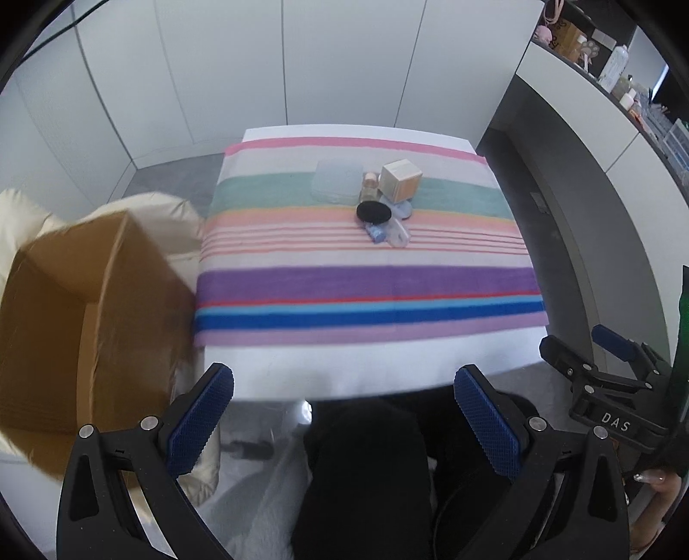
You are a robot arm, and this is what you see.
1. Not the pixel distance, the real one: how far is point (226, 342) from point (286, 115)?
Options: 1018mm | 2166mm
1018mm
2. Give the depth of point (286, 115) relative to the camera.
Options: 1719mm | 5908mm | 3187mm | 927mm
927mm
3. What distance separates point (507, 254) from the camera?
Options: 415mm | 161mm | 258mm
415mm
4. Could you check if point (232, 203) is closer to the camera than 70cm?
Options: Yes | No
Yes
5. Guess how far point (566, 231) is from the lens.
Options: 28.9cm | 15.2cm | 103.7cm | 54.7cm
103.7cm
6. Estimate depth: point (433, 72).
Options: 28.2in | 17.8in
28.2in
